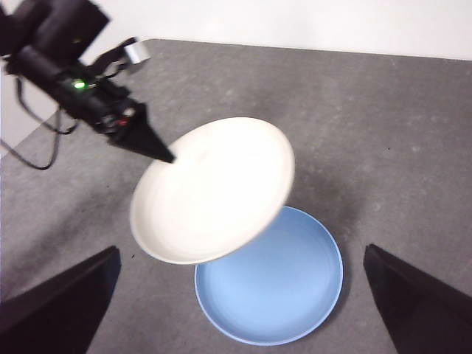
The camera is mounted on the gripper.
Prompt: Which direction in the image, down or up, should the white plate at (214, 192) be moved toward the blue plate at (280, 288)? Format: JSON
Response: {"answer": "down"}

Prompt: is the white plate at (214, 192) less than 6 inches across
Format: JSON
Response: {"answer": false}

